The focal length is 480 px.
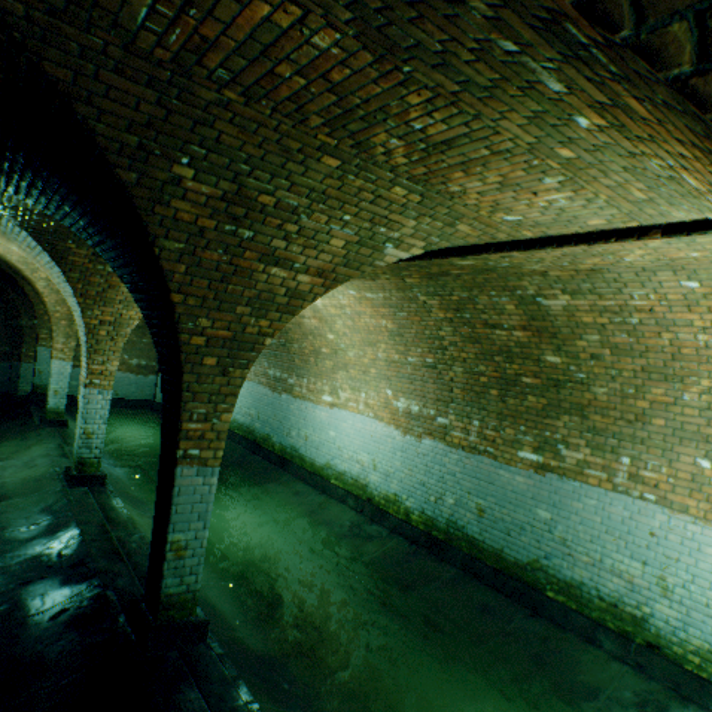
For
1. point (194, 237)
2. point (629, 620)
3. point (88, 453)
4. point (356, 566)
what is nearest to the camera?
point (194, 237)

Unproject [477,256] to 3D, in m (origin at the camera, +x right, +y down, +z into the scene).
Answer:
(1.20, -0.99, 4.95)

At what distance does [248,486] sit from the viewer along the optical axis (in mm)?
11045

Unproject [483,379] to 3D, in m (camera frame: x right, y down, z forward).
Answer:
(1.95, 0.37, 7.62)

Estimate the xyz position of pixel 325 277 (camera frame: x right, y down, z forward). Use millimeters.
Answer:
(-297, -714, 4410)

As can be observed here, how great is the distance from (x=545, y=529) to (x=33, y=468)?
9.61 metres

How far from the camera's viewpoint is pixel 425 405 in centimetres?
864

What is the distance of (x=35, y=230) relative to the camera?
6464mm

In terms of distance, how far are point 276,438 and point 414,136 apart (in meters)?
10.6

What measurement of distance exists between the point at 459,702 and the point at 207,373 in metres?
4.49

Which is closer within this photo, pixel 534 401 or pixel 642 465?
pixel 642 465

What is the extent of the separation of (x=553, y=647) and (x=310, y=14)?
7.03 m

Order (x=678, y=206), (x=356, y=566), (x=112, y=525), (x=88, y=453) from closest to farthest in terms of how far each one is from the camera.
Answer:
(x=678, y=206), (x=112, y=525), (x=356, y=566), (x=88, y=453)

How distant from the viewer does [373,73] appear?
7.27 feet

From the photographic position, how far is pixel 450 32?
171 centimetres

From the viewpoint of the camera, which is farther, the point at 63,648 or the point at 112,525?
the point at 112,525

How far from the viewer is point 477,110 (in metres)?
2.41

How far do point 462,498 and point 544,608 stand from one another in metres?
1.89

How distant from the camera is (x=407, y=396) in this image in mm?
8979

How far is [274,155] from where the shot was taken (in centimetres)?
306

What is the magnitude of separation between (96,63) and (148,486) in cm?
927

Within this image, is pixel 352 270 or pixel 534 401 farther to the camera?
pixel 534 401

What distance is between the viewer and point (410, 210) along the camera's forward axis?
385cm
